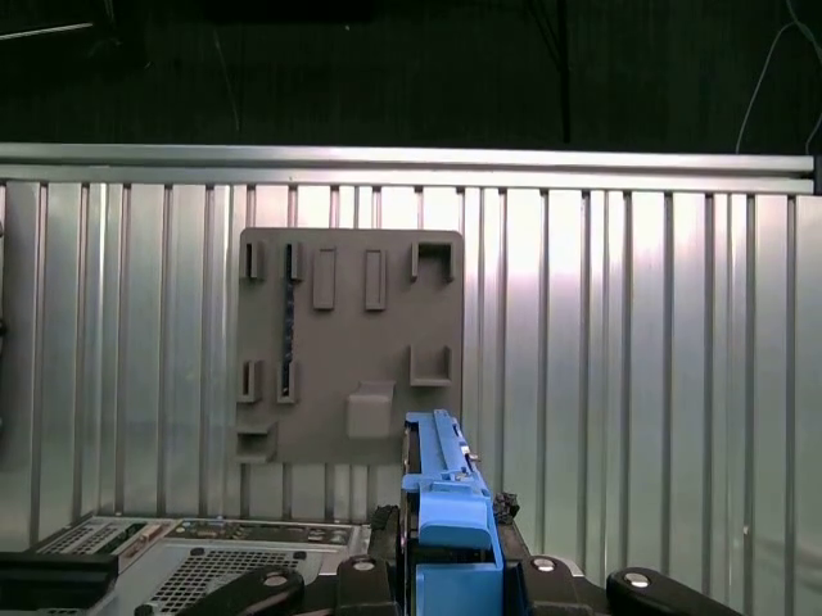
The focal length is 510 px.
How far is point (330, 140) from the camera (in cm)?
125.1
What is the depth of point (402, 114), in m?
1.25
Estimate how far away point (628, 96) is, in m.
1.25
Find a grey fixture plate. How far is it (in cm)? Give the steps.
Pixel: (348, 334)
Edges: (348, 229), (348, 462)
Span in the image = 462 - 229 = 233 px
True span ≈ 21.5 cm
Distance = focal length * true span / span in the image = 510 * 21.5 / 233 = 47.1 cm
